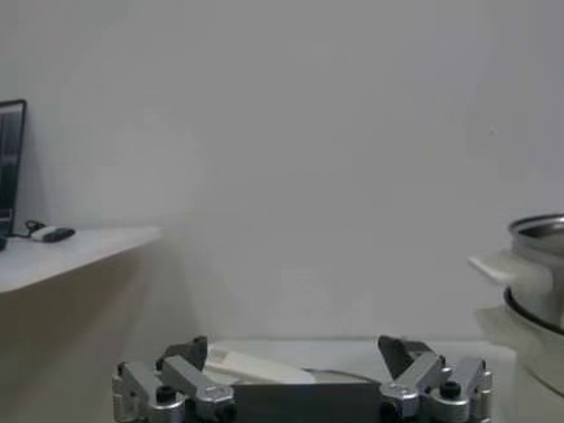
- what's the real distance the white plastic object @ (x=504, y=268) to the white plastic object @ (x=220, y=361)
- 29.5 centimeters.
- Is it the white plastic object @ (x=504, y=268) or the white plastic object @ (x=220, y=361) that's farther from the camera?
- The white plastic object @ (x=220, y=361).
